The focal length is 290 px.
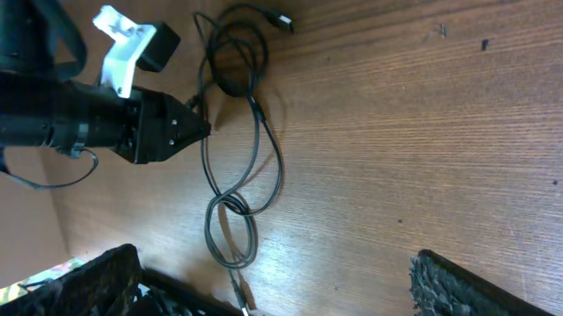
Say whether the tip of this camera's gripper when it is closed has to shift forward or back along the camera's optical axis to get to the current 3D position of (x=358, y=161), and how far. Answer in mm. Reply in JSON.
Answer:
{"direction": "forward", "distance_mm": 152}

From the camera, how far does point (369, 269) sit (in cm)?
26.3

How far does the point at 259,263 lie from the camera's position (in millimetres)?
350

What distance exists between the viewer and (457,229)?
0.695ft

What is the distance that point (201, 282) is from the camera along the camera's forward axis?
1.434ft

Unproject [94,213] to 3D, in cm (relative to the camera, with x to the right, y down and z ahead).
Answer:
(-42.2, 12.8, 64.9)

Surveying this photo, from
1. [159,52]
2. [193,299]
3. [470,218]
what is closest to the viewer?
[470,218]

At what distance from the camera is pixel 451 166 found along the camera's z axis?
20.5 cm

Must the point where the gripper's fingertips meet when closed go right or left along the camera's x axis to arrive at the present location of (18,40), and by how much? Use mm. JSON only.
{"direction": "left", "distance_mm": 166}

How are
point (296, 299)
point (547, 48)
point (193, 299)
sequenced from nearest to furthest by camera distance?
point (547, 48) → point (296, 299) → point (193, 299)

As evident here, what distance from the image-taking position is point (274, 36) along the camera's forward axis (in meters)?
0.270

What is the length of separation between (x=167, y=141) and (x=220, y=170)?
0.093m

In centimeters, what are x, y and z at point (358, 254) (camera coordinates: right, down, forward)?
(7.4, 9.0, 26.7)

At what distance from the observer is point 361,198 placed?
0.253 m

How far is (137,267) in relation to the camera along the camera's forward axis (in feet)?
0.308

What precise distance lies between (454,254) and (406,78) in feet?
0.455

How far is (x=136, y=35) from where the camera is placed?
0.253m

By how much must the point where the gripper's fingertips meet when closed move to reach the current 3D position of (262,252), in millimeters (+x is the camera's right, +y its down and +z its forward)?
(-20, 79, 248)

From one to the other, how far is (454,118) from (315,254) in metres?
0.183

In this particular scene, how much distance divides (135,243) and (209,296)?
0.701 ft

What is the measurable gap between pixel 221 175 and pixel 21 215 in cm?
75.4

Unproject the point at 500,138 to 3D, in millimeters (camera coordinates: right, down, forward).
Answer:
(145, -13, 186)

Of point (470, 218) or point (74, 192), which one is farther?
point (74, 192)

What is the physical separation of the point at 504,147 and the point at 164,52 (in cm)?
28.3

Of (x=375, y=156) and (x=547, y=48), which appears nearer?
(x=547, y=48)

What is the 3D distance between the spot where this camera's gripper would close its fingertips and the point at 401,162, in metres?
0.166

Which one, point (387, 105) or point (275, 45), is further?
point (275, 45)
